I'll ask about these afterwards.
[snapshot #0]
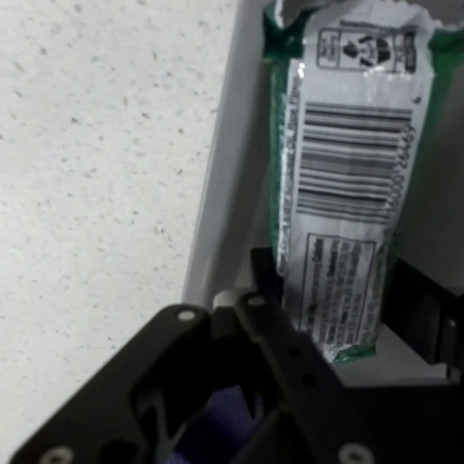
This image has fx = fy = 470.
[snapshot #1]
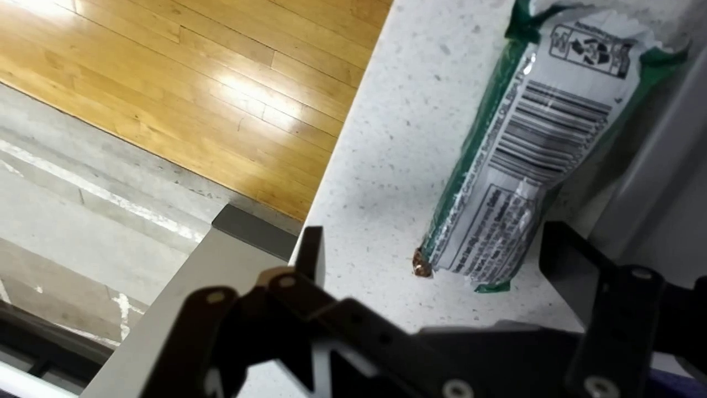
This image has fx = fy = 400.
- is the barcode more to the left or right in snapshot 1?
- right
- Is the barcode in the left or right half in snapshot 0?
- right
